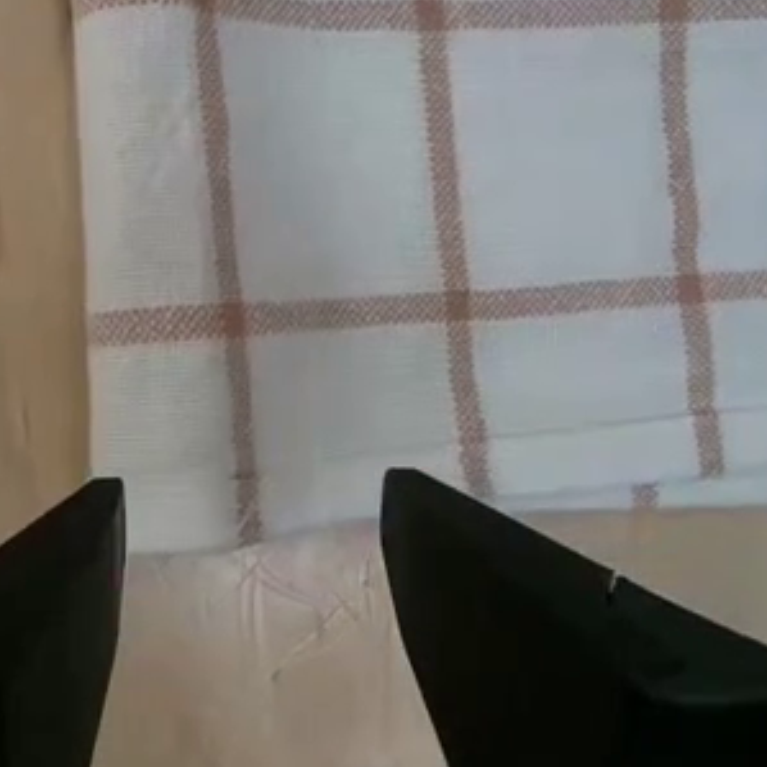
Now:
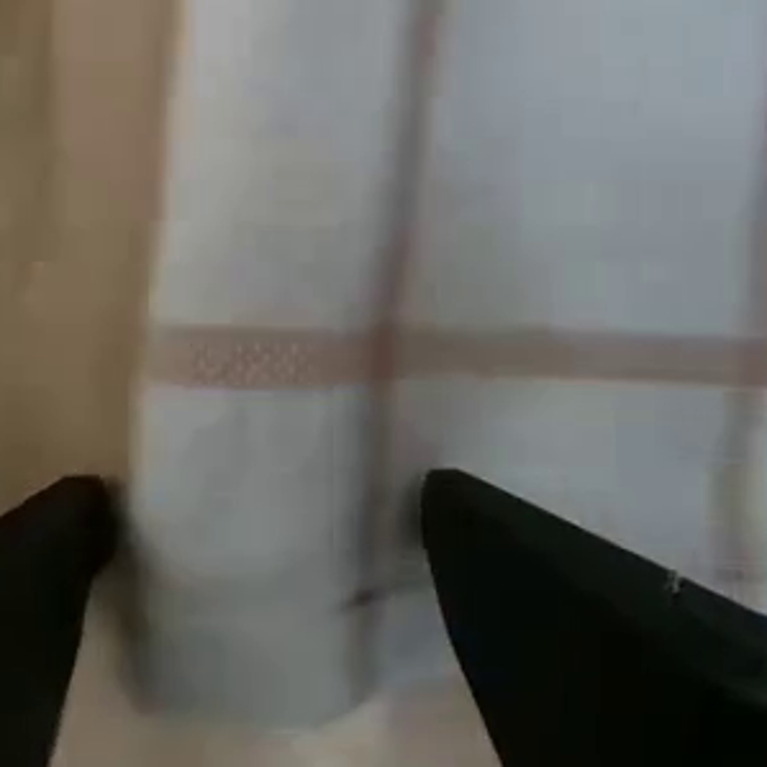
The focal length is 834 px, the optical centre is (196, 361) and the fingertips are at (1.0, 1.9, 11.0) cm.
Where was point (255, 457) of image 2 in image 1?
[158, 387]
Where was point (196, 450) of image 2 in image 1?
[123, 386]
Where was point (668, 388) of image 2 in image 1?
[410, 326]
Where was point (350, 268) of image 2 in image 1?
[200, 271]
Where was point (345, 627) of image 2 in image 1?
[230, 493]
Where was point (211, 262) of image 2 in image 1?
[116, 275]
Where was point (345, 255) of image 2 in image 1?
[196, 264]
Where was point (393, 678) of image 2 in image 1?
[266, 519]
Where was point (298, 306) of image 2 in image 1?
[172, 294]
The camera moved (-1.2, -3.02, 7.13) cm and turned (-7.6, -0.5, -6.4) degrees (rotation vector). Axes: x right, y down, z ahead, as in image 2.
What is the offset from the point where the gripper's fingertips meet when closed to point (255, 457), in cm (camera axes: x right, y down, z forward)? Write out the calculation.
Match in image 1: (158, 387)
Lens distortion: small
Without the rotation = (158, 387) rotated by (7.6, 0.5, 6.4) degrees = (169, 272)
Disparity in y = 272 - 457 = -185 px
Pixels from centre = 272 - 361 = -89 px
Depth = (focal length * move down - pixels from centre * move ahead) / disparity = (834 * (-3.02) - (-89) * 7.13) / (-185) = (-2518.68 - (-634.57)) / (-185) = -1884.11 / (-185) = 10.2 cm
Right of the camera = (x - centre x) * depth / focal length = (255 - 196) * 10.2 / 834 = 0.7 cm
Down from the camera = (y - centre y) * depth / focal length = (457 - 361) * 10.2 / 834 = 1.2 cm
Offset = (right, down, depth) - fingertips = (0.7, 1.2, 10.2) - (1.0, 1.9, 11.0) = (-0.3, -0.7, -0.8) cm
Would the fingertips close on that exact spot? yes
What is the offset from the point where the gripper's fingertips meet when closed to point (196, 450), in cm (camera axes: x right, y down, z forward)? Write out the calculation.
Match in image 1: (123, 386)
Lens distortion: small
Without the rotation = (123, 386) rotated by (7.6, 0.5, 6.4) degrees = (134, 267)
Disparity in y = 267 - 450 = -183 px
Pixels from centre = 267 - 361 = -94 px
Depth = (focal length * move down - pixels from centre * move ahead) / disparity = (834 * (-3.02) - (-94) * 7.13) / (-183) = (-2518.68 - (-670.22)) / (-183) = -1848.46 / (-183) = 10.1 cm
Right of the camera = (x - centre x) * depth / focal length = (196 - 196) * 10.1 / 834 = 0.0 cm
Down from the camera = (y - centre y) * depth / focal length = (450 - 361) * 10.1 / 834 = 1.1 cm
Offset = (right, down, depth) - fingertips = (0.0, 1.1, 10.1) - (1.0, 1.9, 11.0) = (-1.0, -0.8, -0.9) cm
Would the fingertips close on that exact spot? maybe
